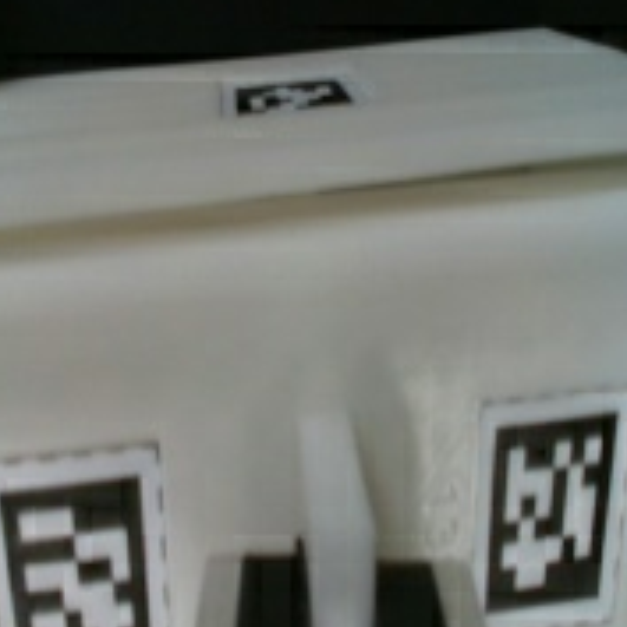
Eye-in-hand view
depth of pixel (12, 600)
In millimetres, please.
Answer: About 74mm.
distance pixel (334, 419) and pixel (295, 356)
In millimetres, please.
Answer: The distance is about 7mm.
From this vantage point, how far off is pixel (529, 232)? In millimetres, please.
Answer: I'd say 80mm.
